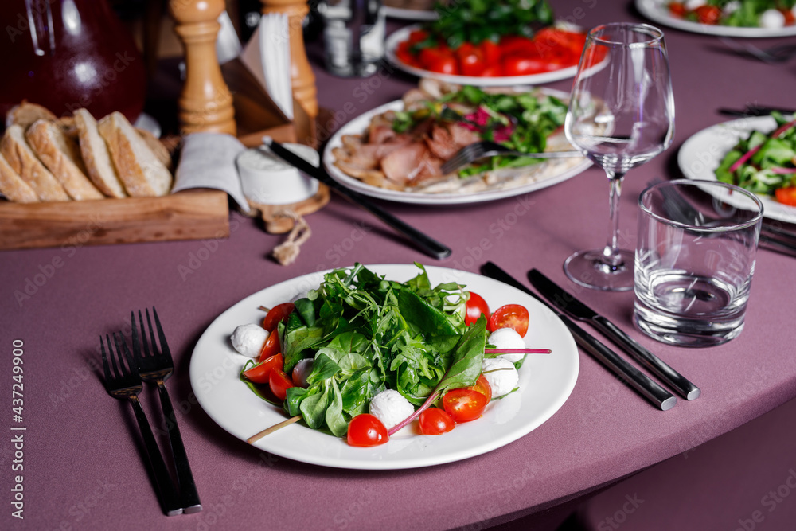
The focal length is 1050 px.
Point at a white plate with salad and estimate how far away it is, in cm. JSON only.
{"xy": [407, 443], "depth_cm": 64.7}
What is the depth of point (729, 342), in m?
0.762
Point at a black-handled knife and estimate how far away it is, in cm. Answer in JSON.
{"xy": [597, 348], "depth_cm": 74.7}
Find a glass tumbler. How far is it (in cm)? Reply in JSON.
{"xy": [694, 260], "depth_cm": 76.9}
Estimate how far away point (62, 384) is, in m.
0.747
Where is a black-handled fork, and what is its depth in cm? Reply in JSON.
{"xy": [158, 376], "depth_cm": 72.7}
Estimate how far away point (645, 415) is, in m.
0.701
